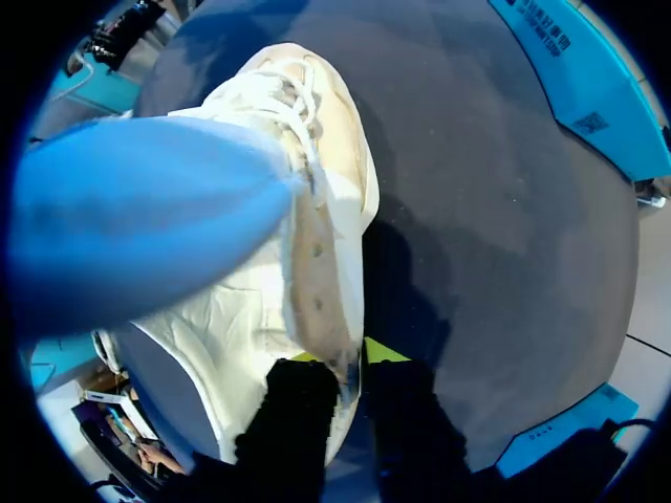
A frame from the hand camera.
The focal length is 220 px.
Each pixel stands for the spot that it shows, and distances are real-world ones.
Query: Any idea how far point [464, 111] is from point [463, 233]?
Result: Roughly 112 millimeters.
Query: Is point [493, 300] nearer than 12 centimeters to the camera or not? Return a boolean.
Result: False
